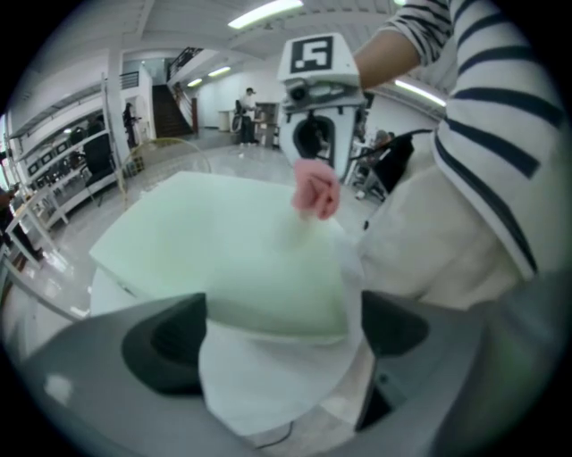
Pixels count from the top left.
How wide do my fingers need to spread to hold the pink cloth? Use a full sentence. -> To fit around the pink cloth, the fingers should spread 4.1 centimetres.
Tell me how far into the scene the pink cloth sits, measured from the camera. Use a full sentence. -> The range from the camera to the pink cloth is 13.0 centimetres.
